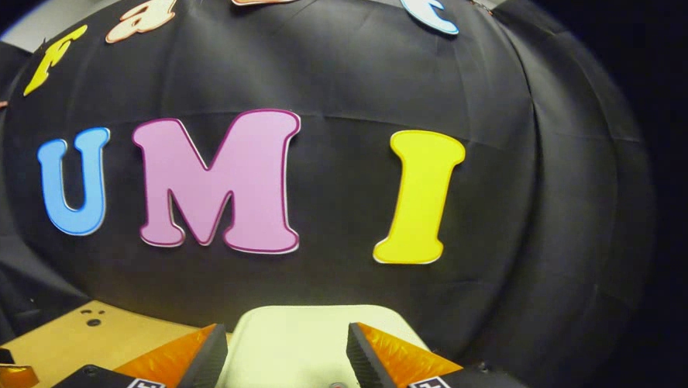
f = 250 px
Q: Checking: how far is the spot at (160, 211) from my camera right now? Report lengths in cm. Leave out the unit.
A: 41.2
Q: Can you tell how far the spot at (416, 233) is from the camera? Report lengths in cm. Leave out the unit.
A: 49.8
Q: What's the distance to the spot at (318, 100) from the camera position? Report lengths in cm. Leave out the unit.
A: 43.4
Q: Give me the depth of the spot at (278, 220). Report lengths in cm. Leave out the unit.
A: 45.5
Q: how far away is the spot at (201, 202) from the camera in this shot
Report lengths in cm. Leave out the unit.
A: 42.5
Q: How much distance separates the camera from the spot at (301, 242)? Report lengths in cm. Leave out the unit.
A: 47.1
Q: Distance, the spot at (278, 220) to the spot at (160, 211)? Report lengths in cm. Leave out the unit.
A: 25.6
